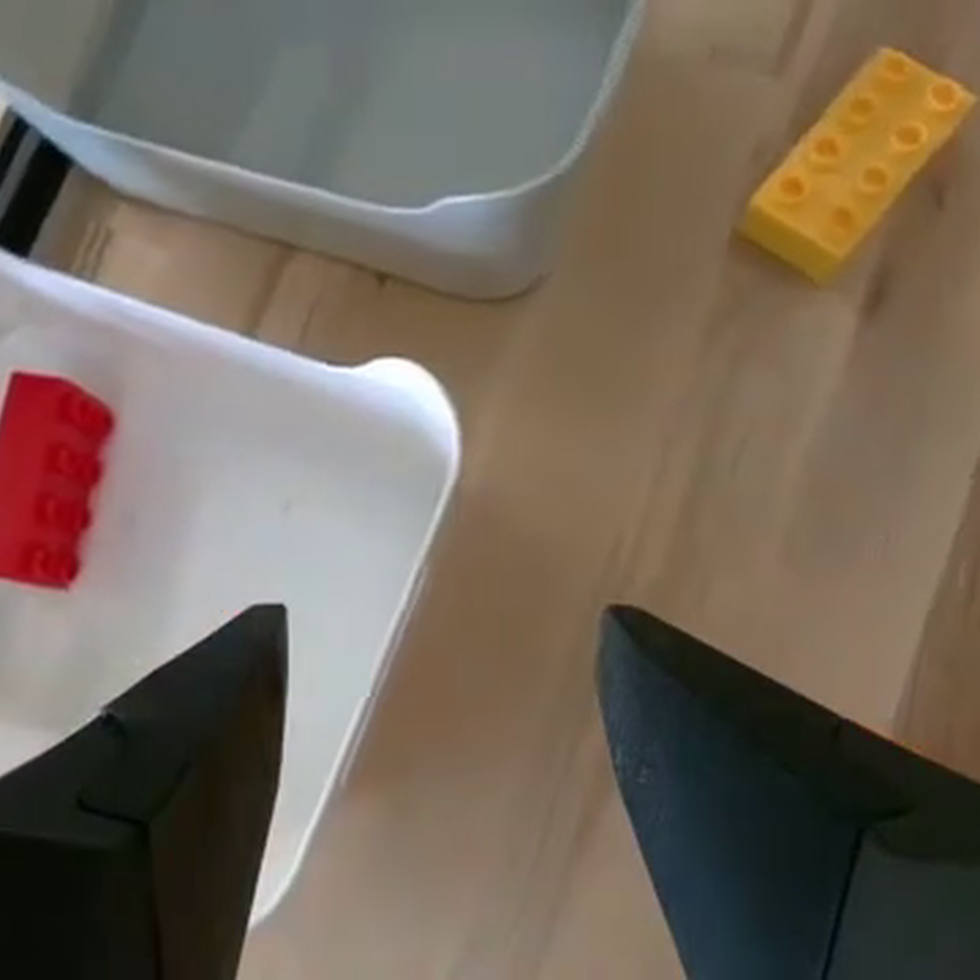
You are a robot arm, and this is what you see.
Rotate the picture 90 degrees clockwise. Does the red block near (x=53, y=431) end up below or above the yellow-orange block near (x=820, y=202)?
Above.
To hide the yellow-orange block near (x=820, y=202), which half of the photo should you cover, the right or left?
Right.
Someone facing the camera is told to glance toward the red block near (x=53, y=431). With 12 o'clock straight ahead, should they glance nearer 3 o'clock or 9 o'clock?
3 o'clock.
